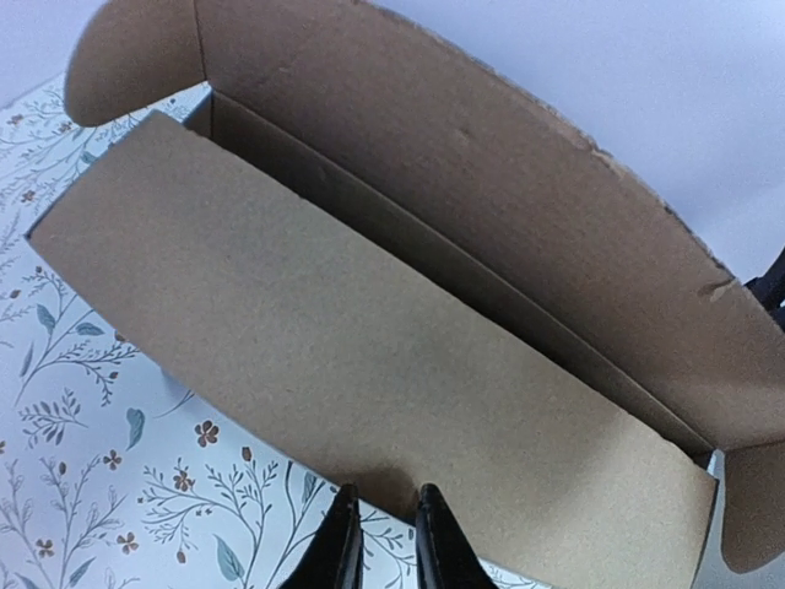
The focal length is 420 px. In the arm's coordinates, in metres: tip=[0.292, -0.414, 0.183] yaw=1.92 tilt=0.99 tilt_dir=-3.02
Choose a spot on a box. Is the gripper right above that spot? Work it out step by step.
Box: at (396, 269)
Spot straight below the gripper: (387, 504)
Offset right in the picture ≈ 0.000 m
Offset up in the picture ≈ 0.063 m
Picture right, in the arm's axes = (cos(yaw), sin(yaw)) = (cos(1.92), sin(1.92)) = (-0.342, 0.940)
Picture up, in the arm's axes = (-sin(yaw), cos(yaw)) = (-0.940, -0.342)
Move = offset right × picture right + offset up × picture up = 0.000 × (-0.342, 0.940) + 0.063 × (-0.940, -0.342) = (-0.059, -0.022) m
New position = tip + move = (0.292, -0.414) + (-0.059, -0.022) = (0.233, -0.436) m
Length of the move = √((-0.059)² + (-0.022)²) = 0.063 m
Lined up (within 0.02 m)? 0.063 ≥ 0.02, so no
